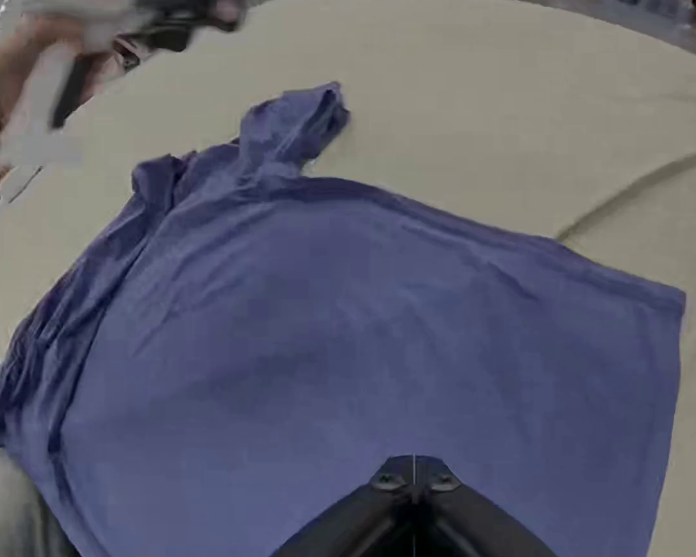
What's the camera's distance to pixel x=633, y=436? Around 16.1 cm.
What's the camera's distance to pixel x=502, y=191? Around 31.1 cm.
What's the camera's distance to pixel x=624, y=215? Around 27.0 cm.
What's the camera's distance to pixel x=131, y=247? Around 33.6 cm.
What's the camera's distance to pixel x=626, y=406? Around 17.4 cm.
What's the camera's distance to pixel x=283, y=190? Around 35.0 cm.
